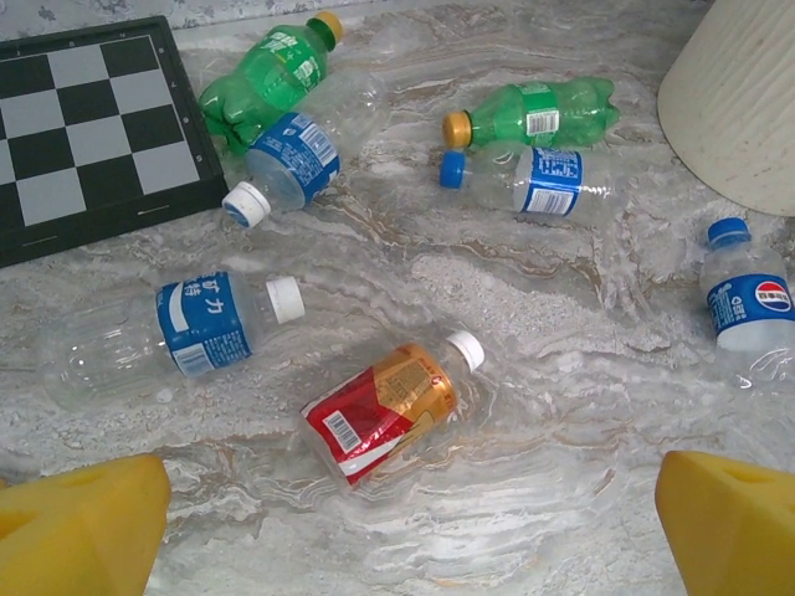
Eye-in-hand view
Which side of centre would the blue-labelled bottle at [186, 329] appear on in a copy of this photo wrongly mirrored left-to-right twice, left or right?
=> left
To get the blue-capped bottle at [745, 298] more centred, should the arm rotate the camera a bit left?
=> no
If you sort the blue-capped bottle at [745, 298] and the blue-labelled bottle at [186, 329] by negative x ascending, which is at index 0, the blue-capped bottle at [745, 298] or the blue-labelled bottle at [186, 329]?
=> the blue-capped bottle
